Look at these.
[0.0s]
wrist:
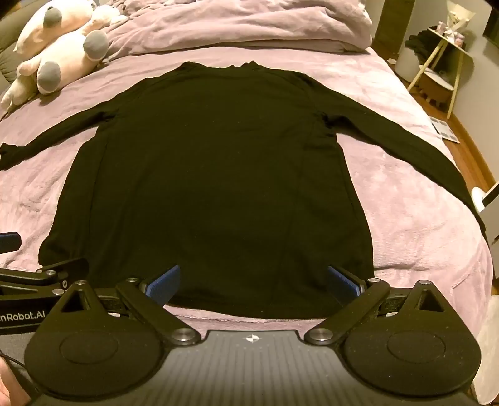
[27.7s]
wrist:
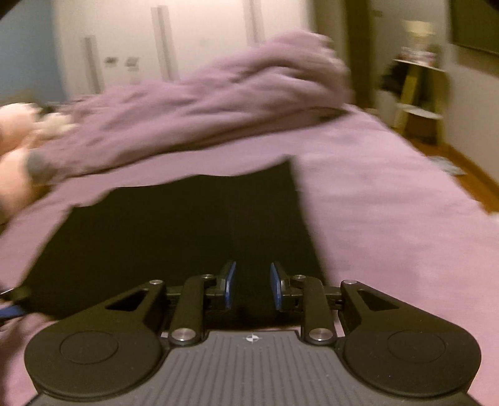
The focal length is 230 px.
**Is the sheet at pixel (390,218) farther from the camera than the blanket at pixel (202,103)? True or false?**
False.

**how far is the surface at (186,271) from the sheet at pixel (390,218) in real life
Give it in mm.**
My estimate is 251 mm.

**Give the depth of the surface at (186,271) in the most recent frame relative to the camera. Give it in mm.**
About 230 mm.

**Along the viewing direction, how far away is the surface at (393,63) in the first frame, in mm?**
Roughly 1829 mm from the viewpoint.

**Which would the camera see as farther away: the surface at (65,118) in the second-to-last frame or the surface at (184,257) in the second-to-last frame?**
My answer is the surface at (65,118) in the second-to-last frame.

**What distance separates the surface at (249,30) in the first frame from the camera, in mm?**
Its depth is about 561 mm.

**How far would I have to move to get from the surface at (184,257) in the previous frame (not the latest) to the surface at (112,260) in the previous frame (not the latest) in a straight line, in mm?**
That's roughly 97 mm.

